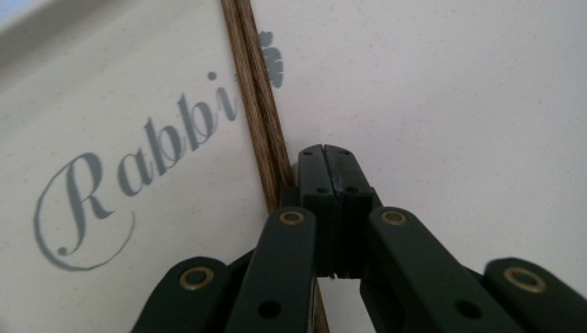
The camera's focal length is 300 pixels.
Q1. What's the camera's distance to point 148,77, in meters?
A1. About 0.098 m

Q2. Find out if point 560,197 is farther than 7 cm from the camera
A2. Yes

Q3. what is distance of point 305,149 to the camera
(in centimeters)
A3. About 10.8 cm

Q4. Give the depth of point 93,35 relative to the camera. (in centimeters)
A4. About 9.4 cm

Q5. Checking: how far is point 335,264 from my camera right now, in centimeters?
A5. About 7.4 cm

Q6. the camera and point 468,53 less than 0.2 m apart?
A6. Yes

